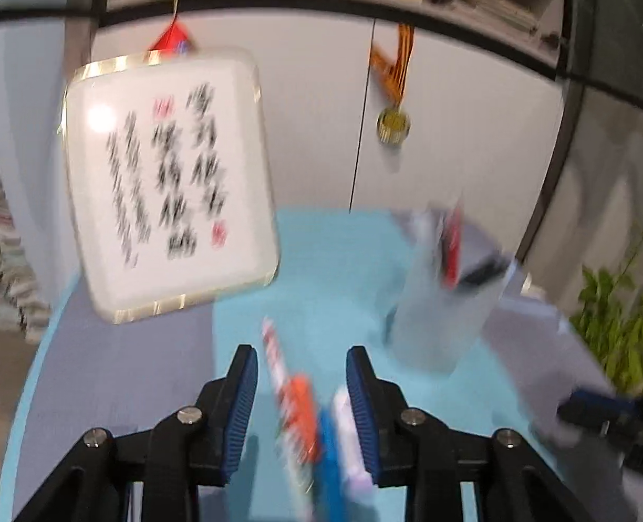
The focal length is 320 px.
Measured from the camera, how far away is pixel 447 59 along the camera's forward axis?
51.1cm

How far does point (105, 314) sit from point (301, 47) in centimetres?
50.9

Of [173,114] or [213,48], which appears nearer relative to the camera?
[173,114]

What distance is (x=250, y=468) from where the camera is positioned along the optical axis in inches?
6.80

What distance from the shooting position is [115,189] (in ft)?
0.783

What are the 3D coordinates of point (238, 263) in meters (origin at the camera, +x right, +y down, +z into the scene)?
(-0.080, 0.002, 0.304)

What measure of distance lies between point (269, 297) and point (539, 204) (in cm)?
84.2

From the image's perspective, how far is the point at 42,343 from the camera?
0.690ft

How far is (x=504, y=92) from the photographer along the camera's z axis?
1.828 feet

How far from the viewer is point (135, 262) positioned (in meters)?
0.257

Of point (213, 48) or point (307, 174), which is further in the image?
point (307, 174)

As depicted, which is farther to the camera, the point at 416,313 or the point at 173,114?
the point at 173,114

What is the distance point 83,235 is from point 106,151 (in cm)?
7.8

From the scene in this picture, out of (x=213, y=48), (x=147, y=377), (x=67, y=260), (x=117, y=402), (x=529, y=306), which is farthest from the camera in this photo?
(x=67, y=260)

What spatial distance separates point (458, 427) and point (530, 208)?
0.775m

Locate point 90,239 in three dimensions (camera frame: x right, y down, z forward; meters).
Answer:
(-0.205, -0.021, 0.233)

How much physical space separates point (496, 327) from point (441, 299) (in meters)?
0.151

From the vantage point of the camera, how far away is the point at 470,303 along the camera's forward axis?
0.662 ft

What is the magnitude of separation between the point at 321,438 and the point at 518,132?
2.504 feet

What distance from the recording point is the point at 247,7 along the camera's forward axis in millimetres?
424

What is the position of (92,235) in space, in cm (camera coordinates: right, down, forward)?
(-20.4, -2.5, 23.4)

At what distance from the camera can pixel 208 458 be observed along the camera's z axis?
5.9 cm

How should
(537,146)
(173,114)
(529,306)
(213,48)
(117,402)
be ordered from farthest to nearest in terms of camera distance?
(537,146) > (213,48) > (529,306) > (173,114) > (117,402)
